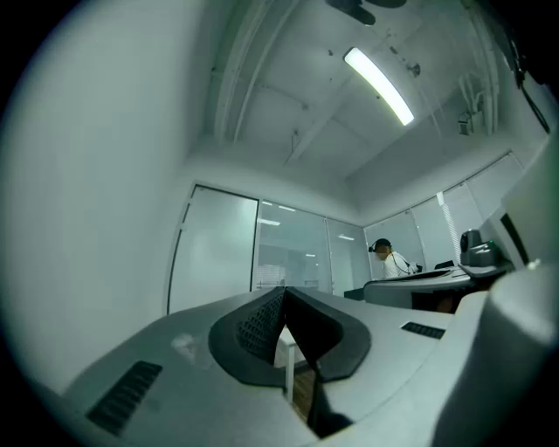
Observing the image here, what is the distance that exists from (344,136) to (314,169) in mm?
944

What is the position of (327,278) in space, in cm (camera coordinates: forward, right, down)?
(198.7, 74.3, 90.3)

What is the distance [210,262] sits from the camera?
1.364m

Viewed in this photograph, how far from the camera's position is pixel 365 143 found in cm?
227.6

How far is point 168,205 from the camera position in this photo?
128.9cm

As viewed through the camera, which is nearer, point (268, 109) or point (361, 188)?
point (268, 109)

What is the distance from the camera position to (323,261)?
2.066 metres

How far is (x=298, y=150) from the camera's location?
7.513 feet

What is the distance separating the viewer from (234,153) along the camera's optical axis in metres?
1.972

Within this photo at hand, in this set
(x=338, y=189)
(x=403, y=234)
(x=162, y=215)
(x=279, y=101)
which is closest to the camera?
(x=162, y=215)

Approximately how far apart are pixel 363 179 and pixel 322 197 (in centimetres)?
142.4

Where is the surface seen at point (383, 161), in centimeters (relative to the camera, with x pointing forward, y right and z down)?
(240.9, 234.3, -142.8)

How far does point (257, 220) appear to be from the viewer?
177.9cm

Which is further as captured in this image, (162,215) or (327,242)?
(327,242)

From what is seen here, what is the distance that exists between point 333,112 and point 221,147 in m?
1.849

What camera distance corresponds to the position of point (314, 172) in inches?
108.67

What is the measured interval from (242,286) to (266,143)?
2490 millimetres

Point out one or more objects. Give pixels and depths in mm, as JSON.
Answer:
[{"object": "door", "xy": [215, 254], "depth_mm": 1420}]
